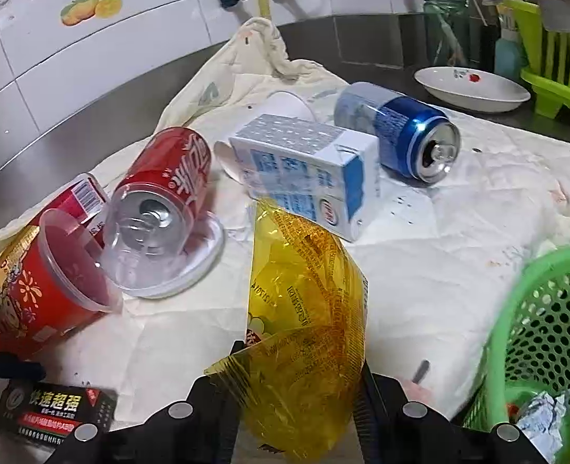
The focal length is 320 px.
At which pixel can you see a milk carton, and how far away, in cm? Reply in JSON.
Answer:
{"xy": [305, 166], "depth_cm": 20.0}

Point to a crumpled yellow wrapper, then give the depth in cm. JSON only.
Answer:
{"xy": [300, 281], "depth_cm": 11.5}

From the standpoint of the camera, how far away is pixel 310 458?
3.56 inches

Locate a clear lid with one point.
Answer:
(202, 256)

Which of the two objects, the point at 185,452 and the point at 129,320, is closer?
the point at 185,452

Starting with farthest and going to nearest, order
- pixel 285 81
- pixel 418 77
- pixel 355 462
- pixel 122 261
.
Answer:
pixel 285 81 → pixel 418 77 → pixel 122 261 → pixel 355 462

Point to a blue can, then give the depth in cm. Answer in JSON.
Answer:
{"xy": [399, 129], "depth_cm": 22.8}

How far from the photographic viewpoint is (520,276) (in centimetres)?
18.9

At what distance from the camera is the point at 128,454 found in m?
0.06

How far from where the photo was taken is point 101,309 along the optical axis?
0.20 m

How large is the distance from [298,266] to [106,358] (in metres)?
0.16

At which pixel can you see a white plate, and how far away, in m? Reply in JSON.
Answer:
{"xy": [473, 87], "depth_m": 0.439}

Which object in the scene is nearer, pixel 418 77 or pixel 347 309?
pixel 347 309

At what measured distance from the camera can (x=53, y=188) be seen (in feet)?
1.32

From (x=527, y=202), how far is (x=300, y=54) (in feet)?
1.84

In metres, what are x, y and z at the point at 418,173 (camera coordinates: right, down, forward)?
(0.104, -0.048, 0.236)

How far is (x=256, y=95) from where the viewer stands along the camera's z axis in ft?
1.74

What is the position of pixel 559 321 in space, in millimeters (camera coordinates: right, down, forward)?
(302, 88, 246)

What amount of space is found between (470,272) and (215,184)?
0.25m

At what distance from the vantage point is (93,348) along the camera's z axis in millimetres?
195

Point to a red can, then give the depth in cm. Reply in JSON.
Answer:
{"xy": [175, 166], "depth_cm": 21.4}

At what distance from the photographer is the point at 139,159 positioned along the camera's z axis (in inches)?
8.98

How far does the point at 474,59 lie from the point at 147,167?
682 mm
